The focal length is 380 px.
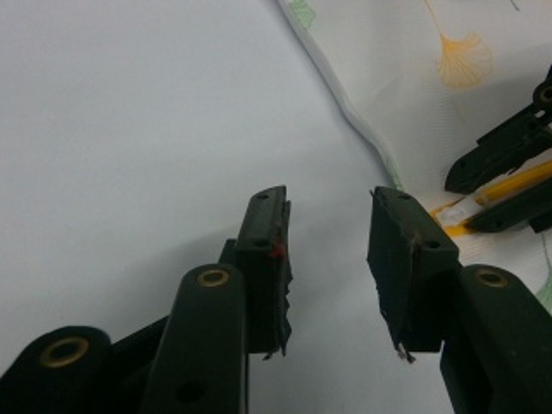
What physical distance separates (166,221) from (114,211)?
0.066 ft

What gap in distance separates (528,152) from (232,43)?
149mm

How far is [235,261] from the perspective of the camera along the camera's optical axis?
0.077 metres

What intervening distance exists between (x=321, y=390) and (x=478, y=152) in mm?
108

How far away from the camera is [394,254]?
3.32 inches

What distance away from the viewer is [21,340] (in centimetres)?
12.3

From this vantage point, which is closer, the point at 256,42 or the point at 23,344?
the point at 23,344

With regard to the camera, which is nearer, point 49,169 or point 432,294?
point 432,294

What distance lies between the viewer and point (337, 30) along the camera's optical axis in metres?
0.202

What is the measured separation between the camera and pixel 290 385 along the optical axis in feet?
0.402

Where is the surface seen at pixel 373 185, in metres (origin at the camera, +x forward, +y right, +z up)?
(0.164, 0.043, 0.010)

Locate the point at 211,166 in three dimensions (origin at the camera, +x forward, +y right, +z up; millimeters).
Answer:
(161, -27, 17)

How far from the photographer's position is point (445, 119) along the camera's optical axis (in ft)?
0.594

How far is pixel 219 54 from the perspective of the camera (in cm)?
19.3

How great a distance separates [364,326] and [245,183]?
0.074 metres

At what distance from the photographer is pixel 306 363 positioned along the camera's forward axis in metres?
0.126

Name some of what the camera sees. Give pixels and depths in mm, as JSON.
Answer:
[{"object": "zipper", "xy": [551, 163], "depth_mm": 171}, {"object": "bare sheet", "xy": [102, 130], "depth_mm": 165}]

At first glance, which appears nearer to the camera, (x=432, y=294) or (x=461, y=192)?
(x=432, y=294)
